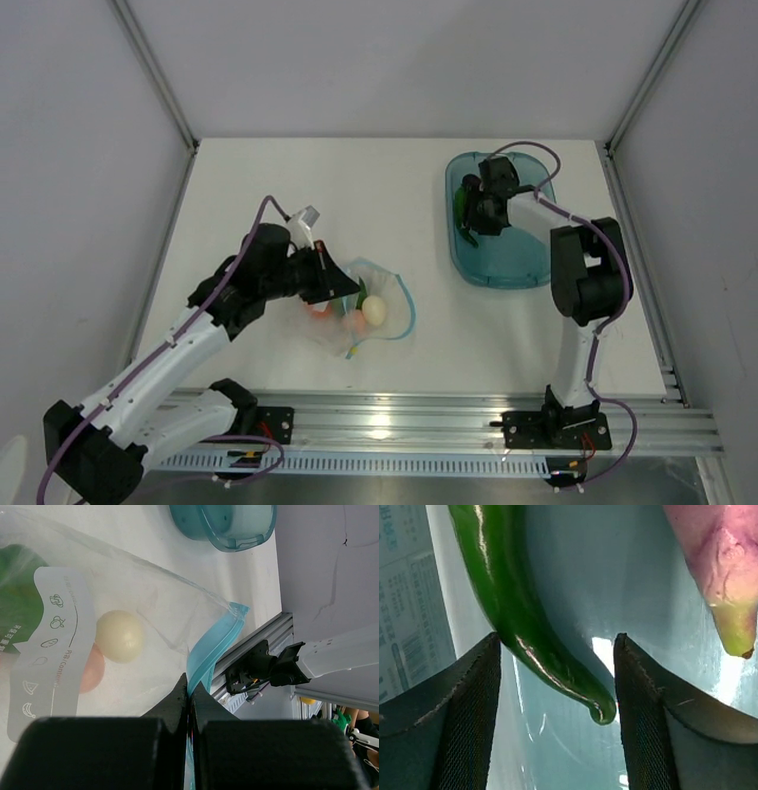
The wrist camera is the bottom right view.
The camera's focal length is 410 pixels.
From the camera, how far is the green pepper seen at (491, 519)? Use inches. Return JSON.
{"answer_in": 4.8}
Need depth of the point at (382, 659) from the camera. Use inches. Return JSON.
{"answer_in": 4.6}
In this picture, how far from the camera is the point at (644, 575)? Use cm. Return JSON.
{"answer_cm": 14.5}
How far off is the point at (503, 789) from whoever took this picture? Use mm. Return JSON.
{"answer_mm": 205}
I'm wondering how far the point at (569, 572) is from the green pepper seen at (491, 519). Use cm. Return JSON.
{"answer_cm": 3.9}
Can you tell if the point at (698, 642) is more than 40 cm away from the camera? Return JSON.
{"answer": false}
